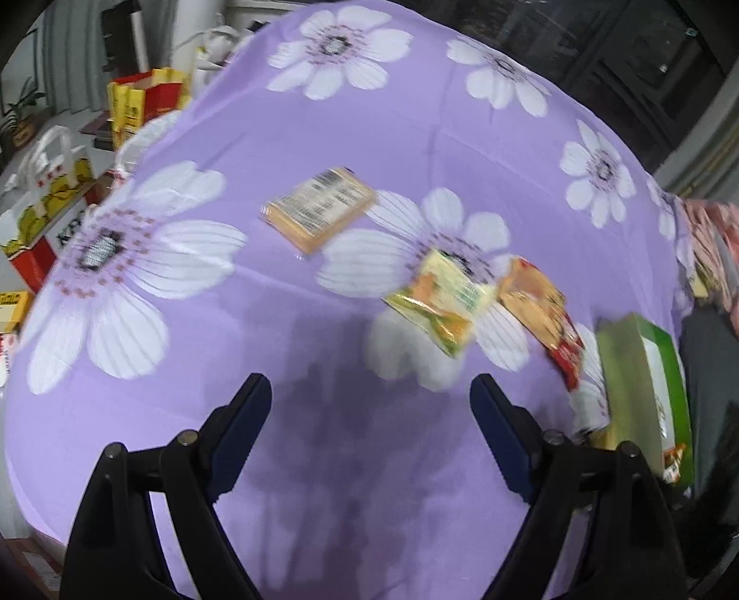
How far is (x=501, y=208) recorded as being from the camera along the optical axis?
0.383 meters

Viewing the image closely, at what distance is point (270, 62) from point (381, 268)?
1.478 feet

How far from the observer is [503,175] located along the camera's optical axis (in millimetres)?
427

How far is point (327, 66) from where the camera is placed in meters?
0.379

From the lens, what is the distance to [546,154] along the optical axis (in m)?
0.430

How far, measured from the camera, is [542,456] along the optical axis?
6.4cm

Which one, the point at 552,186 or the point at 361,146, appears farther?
the point at 552,186

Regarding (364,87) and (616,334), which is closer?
(616,334)

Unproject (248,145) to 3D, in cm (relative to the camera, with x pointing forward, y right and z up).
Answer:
(28.5, -14.1, 17.9)

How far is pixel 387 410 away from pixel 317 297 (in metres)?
0.098

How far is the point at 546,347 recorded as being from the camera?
265mm

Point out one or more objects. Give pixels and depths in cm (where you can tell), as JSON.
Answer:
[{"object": "counter", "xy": [325, 465], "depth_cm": 16.1}, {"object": "yellow-green snack bag", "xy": [440, 298], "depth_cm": 23.3}, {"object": "green box", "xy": [646, 389]}, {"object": "white label", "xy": [321, 210], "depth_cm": 24.8}]

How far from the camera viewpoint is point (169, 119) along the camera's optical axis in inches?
15.23

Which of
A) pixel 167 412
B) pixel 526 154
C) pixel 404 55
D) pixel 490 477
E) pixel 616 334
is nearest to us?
pixel 167 412

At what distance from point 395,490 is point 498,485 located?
0.296ft

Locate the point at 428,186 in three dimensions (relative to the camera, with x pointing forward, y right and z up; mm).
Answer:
(346, 74, 143)

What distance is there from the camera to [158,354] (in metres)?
0.157

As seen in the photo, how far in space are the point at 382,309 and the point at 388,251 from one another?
6.2 centimetres
